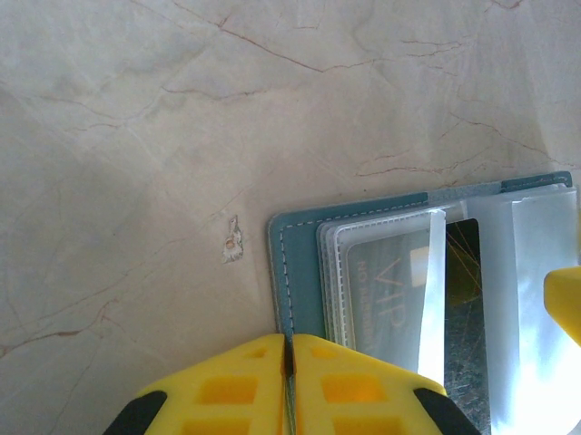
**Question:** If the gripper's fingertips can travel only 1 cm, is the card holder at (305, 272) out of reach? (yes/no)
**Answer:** yes

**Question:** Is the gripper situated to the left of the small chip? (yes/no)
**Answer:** no

